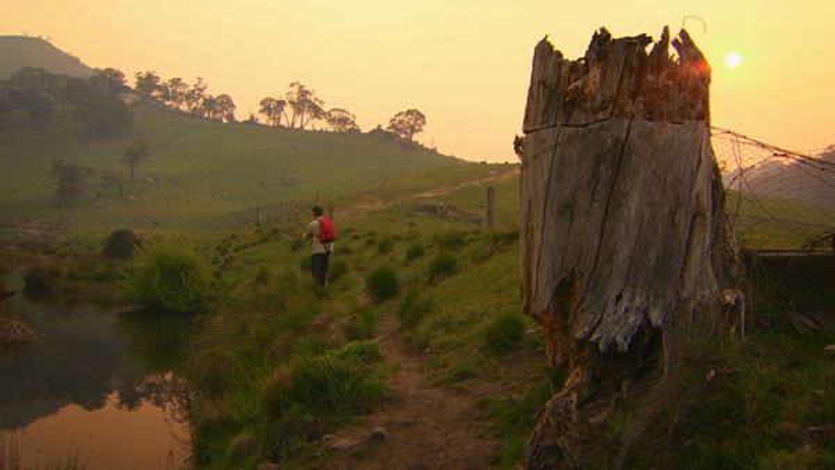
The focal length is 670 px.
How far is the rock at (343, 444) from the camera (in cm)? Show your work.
Opposite edges: (324, 443), (358, 443)
True size ≈ 33.4 cm
Apparent size = 358 - 324 = 34 px
Distance = focal length · true size / apparent size = 670 · 33.4 / 34 = 658.2 cm
